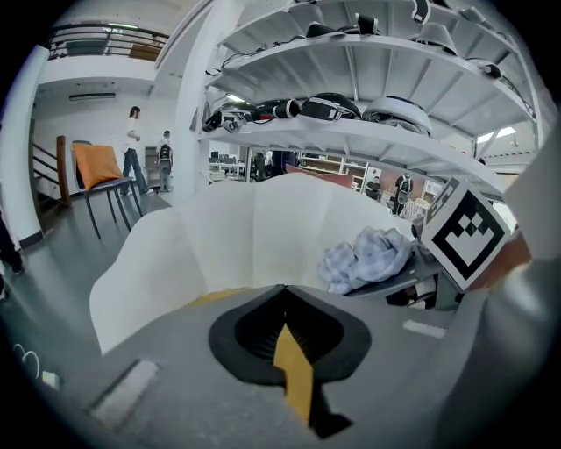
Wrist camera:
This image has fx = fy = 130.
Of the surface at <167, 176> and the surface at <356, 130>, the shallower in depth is the surface at <356, 130>.
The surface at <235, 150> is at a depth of 450.3 cm.
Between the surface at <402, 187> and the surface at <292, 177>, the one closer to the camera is the surface at <292, 177>.
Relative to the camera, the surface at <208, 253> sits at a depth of 33.3 cm.
